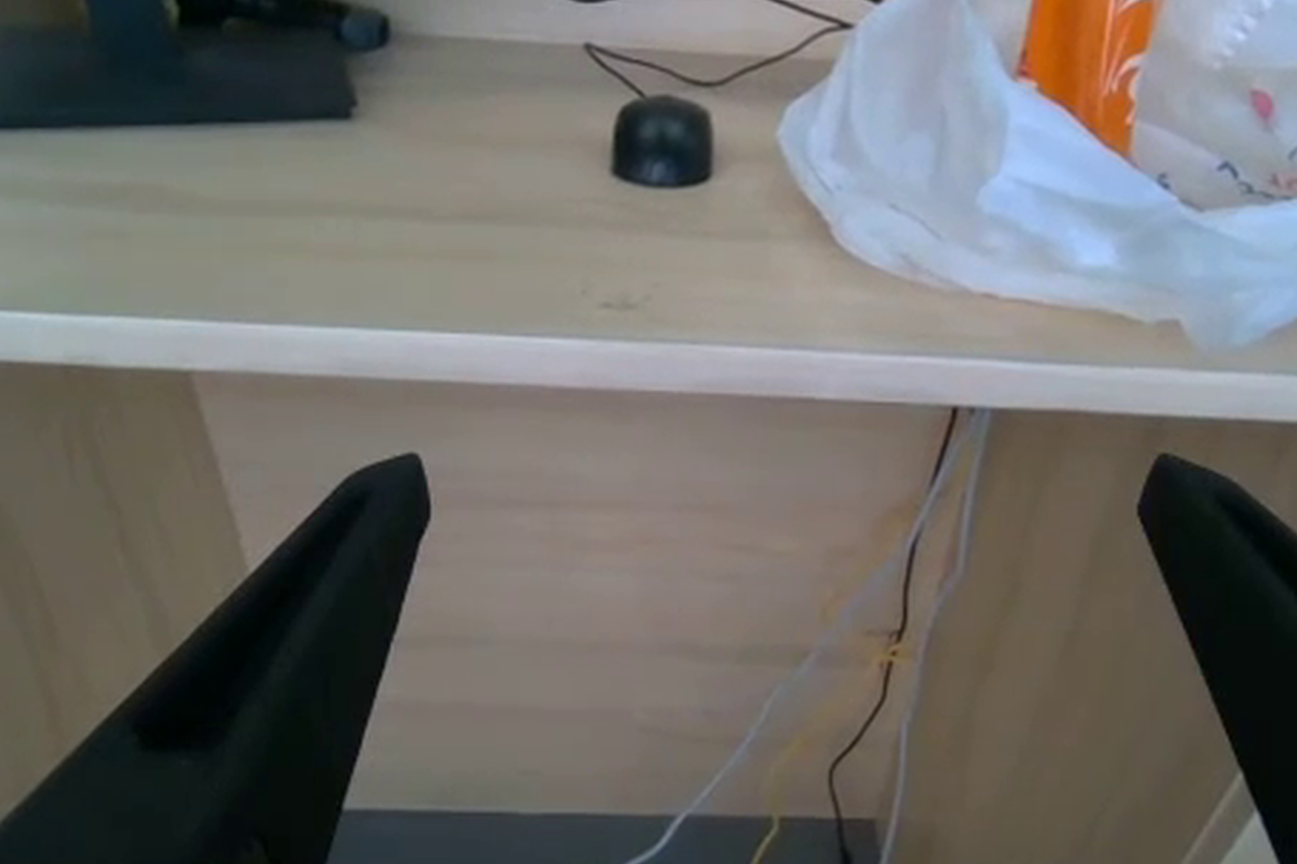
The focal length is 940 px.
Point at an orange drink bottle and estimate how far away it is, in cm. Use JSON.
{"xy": [1096, 61], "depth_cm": 42.3}
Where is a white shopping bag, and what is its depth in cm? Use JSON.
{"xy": [1232, 235], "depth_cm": 29.0}
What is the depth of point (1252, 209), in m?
0.330
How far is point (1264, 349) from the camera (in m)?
0.344
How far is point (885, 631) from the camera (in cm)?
102.9
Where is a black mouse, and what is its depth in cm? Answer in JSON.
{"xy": [657, 146], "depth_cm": 45.6}
